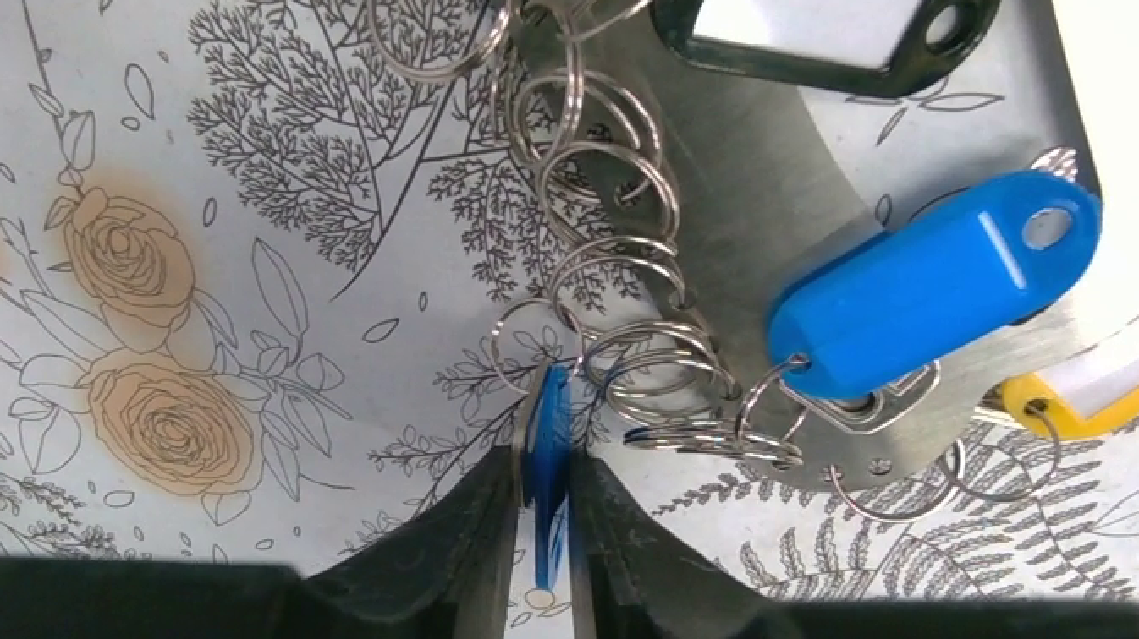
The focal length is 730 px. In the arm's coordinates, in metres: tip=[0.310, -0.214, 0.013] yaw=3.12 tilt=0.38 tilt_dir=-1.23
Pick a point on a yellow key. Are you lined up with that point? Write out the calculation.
Yellow key: pixel (1095, 389)
Going straight down, the gripper lands at: (537, 471)
Error right in the image: about 0.094 m
Error up in the image: about 0.029 m
Image right, in the arm's axes = (cos(yaw), sin(yaw)) = (cos(3.12), sin(3.12)) = (-1.000, 0.022)
Image up, in the arm's axes = (-sin(yaw), cos(yaw)) = (-0.022, -1.000)
Move = error right * image right + error up * image up = 0.094 * (-1.000, 0.022) + 0.029 * (-0.022, -1.000) = (-0.095, -0.027) m
Target = tip + move = (0.310, -0.214) + (-0.095, -0.027) = (0.215, -0.241) m
Length of the move = sqrt((-0.095)^2 + (-0.027)^2) = 0.099 m
Lined up (within 0.02 m)? 0.099 >= 0.02, so no
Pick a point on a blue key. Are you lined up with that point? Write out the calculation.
Blue key: pixel (950, 278)
Going straight down, the gripper lands at: (537, 471)
Error right in the image: about 0.063 m
Error up in the image: about 0.050 m
Image right, in the arm's axes = (cos(yaw), sin(yaw)) = (cos(3.12), sin(3.12)) = (-1.000, 0.022)
Image up, in the arm's axes = (-sin(yaw), cos(yaw)) = (-0.022, -1.000)
Move = error right * image right + error up * image up = 0.063 * (-1.000, 0.022) + 0.050 * (-0.022, -1.000) = (-0.064, -0.049) m
Target = tip + move = (0.310, -0.214) + (-0.064, -0.049) = (0.246, -0.263) m
Length of the move = sqrt((-0.064)^2 + (-0.049)^2) = 0.081 m
Lined up (within 0.02 m)? 0.081 >= 0.02, so no
